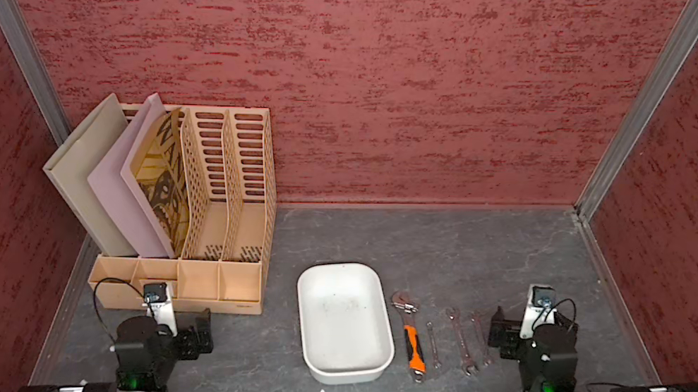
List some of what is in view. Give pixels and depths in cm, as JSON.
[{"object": "small steel wrench", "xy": [452, 316], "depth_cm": 103.8}, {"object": "grey-green folder board", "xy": [70, 170], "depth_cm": 89.0}]
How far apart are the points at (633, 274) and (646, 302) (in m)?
0.071
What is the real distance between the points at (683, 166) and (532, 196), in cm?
34.6
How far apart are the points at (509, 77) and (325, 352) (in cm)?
65.0
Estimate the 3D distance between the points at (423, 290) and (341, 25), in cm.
54.6
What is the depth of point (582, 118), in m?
1.079
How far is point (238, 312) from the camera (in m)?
1.026
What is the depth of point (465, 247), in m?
1.158
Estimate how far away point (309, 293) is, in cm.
103.8
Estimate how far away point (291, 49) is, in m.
0.952
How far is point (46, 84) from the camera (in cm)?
99.2
